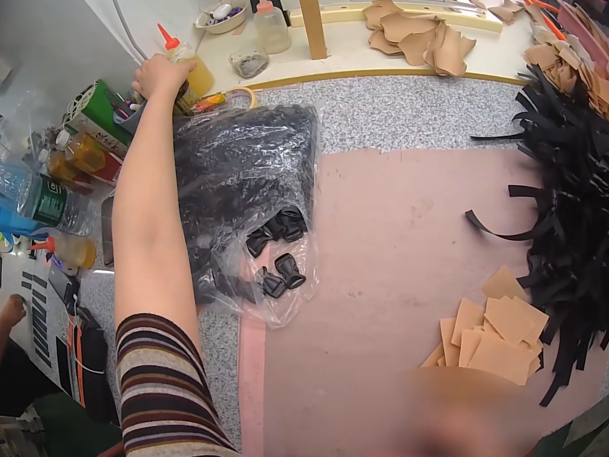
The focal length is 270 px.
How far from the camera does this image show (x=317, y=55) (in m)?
0.417

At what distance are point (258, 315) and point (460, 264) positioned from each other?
28.0cm

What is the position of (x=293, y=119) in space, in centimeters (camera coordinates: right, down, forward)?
(-1.7, -15.8, 36.2)

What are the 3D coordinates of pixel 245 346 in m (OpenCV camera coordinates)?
(-0.083, 0.166, 0.338)

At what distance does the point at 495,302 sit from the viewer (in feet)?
0.927

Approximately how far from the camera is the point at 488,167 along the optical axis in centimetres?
34.0

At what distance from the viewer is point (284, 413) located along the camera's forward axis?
305 millimetres

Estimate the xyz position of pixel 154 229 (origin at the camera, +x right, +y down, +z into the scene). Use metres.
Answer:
(-0.142, 0.001, 0.222)

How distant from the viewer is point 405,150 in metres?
0.371

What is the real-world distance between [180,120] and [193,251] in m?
0.225

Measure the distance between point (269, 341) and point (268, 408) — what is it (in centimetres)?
10.5

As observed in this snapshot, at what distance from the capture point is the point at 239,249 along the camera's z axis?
365 millimetres

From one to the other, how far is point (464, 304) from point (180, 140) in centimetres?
48.9

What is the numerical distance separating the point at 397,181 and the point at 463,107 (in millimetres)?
210

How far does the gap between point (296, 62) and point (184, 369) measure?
51.6cm

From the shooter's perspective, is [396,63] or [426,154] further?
[396,63]

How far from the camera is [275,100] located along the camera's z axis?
1.437 ft

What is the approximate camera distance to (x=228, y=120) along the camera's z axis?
368mm

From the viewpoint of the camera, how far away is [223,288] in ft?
1.121
